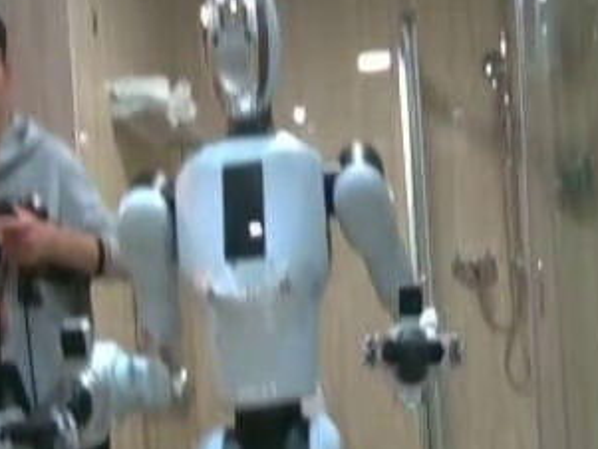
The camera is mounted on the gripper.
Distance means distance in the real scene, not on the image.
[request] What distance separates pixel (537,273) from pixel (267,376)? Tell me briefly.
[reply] Just about 6.1 feet.
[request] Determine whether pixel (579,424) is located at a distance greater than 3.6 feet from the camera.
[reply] yes
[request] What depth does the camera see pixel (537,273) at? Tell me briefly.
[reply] Depth: 8.6 feet.
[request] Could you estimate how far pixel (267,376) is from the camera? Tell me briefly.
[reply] Looks like 3.7 feet.
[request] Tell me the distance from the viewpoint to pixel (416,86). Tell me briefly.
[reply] It's 9.3 feet away.
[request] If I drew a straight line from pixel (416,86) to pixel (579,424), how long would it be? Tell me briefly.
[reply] That's roughly 4.3 feet.
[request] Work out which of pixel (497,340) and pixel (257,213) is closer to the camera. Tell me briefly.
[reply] I'd say pixel (257,213).
